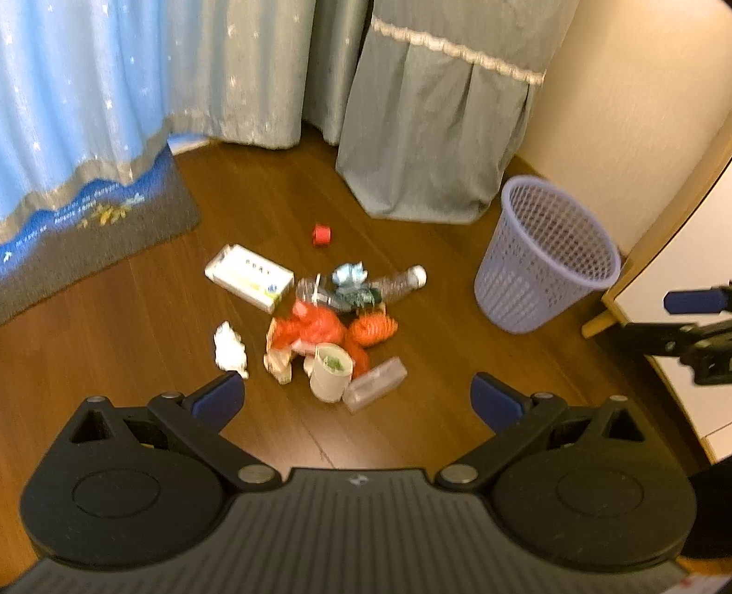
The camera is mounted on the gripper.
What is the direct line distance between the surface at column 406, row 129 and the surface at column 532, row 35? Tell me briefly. Approximately 300 millimetres.
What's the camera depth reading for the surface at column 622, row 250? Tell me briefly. Somewhere near 753 millimetres.
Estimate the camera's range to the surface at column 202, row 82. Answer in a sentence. The surface at column 202, row 82 sits about 633 millimetres away.
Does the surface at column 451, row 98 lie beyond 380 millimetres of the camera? yep
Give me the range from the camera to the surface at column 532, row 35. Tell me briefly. About 409 millimetres.
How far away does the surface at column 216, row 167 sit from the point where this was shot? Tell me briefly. 734 millimetres from the camera.
